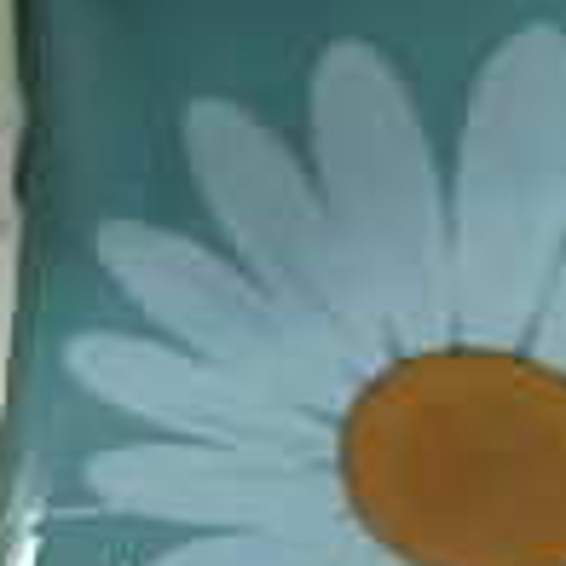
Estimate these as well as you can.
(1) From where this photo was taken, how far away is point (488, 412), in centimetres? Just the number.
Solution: 19.8
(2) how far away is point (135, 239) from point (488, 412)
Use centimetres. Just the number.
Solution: 5.7
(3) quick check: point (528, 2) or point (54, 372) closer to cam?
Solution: point (528, 2)
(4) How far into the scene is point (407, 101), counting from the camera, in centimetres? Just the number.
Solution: 18.0
